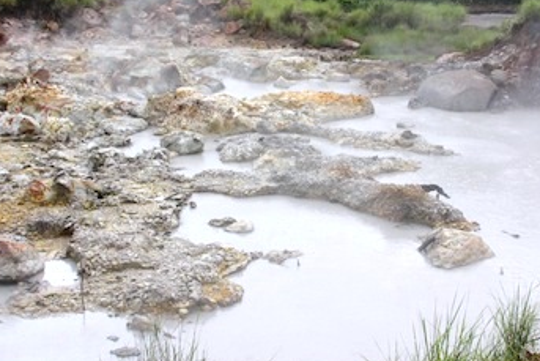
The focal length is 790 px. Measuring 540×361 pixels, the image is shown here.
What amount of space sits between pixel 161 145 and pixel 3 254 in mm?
2784

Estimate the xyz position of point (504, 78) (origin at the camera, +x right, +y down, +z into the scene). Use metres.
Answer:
(2.82, -1.23, 9.25)

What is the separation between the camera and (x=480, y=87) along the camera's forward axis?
8840 millimetres

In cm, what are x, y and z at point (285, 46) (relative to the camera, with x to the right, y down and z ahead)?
(26, -218, 1271)

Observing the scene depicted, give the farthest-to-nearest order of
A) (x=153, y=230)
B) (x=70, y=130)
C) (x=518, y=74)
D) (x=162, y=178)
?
1. (x=518, y=74)
2. (x=70, y=130)
3. (x=162, y=178)
4. (x=153, y=230)

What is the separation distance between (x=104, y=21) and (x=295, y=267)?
9.72 metres

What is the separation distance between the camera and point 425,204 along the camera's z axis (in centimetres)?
536

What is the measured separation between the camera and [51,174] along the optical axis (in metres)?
6.20

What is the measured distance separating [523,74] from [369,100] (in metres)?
2.05

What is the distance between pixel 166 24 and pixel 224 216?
840cm

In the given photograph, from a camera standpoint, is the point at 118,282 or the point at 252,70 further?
the point at 252,70

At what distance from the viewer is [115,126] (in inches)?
303

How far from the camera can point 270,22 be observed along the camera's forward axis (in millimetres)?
13026

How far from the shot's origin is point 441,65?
33.6 ft

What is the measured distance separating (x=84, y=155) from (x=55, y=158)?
0.24 metres

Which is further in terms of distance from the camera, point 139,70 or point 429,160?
point 139,70

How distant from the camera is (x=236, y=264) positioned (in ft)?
15.3

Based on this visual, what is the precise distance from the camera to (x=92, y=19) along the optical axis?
13.3 metres

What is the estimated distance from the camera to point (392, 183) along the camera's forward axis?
5.93 meters

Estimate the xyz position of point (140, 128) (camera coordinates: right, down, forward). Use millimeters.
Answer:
(-1279, -520, 7857)

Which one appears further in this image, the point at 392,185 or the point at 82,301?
the point at 392,185

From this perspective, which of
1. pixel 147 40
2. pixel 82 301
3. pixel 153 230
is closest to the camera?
pixel 82 301

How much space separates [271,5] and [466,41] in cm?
383
